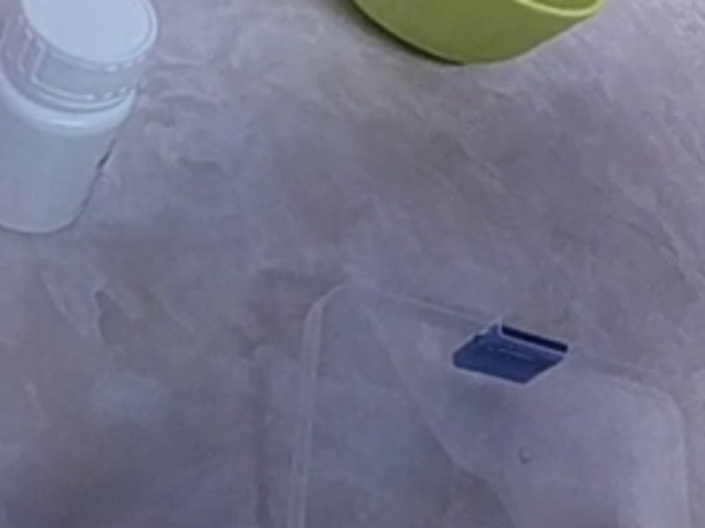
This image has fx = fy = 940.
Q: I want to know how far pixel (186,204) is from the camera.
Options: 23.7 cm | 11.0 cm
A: 23.7 cm
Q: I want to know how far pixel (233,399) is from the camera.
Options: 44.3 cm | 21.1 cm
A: 21.1 cm
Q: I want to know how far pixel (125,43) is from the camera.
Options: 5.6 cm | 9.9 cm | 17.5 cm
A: 17.5 cm
